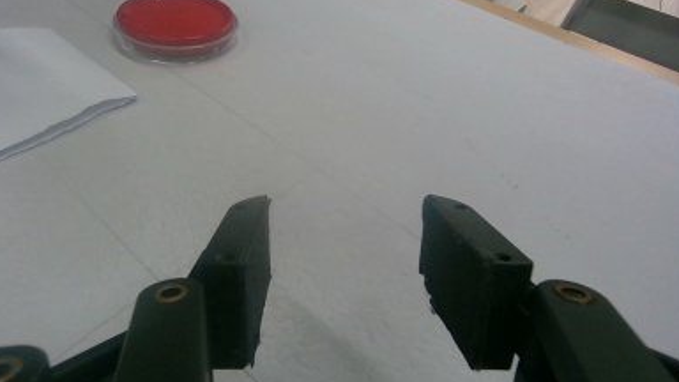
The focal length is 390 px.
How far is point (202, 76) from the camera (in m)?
0.237
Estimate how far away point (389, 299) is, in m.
0.152
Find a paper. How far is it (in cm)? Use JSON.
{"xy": [25, 89], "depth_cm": 19.9}
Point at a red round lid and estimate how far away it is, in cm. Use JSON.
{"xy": [174, 18], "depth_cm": 25.6}
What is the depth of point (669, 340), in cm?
15.6
